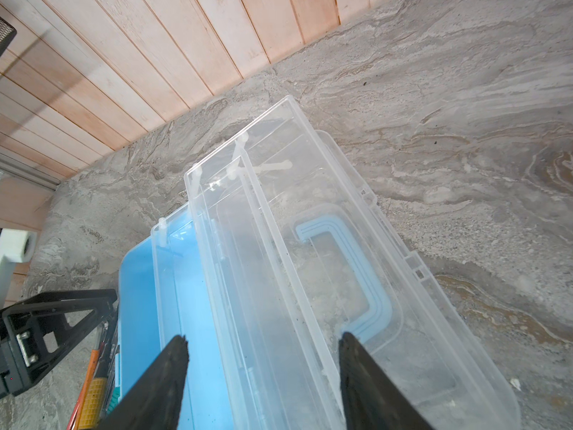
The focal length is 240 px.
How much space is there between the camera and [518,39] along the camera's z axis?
0.953 ft

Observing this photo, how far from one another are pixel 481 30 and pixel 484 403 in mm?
363

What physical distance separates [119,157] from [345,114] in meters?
0.545

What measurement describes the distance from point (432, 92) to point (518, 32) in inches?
3.79

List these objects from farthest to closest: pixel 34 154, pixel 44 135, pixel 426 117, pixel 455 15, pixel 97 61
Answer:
pixel 34 154 → pixel 44 135 → pixel 97 61 → pixel 455 15 → pixel 426 117

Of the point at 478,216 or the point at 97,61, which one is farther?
the point at 97,61

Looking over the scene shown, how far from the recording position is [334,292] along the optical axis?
0.857ft

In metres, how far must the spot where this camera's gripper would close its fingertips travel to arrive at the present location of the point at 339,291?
0.180

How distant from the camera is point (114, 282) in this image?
1.340ft

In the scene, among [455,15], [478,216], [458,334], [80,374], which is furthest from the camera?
[80,374]

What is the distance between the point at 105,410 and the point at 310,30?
0.659m

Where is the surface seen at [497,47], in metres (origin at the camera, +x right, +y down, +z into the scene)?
(0.233, -0.176, 0.296)

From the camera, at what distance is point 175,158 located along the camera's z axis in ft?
1.519

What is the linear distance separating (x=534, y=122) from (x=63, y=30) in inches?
26.83

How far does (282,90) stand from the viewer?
1.339 ft

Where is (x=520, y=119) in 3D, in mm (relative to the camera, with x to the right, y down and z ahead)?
(225, -87, 263)

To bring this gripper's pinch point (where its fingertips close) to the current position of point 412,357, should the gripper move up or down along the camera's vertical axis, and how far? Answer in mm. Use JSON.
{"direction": "down", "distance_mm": 64}

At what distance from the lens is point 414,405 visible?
0.216 meters

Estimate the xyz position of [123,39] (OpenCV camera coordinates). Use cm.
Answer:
(-30.2, -30.4, 40.6)

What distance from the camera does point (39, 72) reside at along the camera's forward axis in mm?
429

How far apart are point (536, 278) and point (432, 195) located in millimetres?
95

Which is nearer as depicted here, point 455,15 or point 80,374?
point 455,15

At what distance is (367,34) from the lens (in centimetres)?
37.7

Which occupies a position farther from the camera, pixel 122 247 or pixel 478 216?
pixel 122 247

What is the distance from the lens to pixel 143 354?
244 mm

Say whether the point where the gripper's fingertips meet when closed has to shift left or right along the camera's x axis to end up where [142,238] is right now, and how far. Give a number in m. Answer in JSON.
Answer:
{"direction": "left", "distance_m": 0.258}

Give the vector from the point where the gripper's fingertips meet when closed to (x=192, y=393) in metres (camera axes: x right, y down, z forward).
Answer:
(-0.101, 0.151, 0.184)
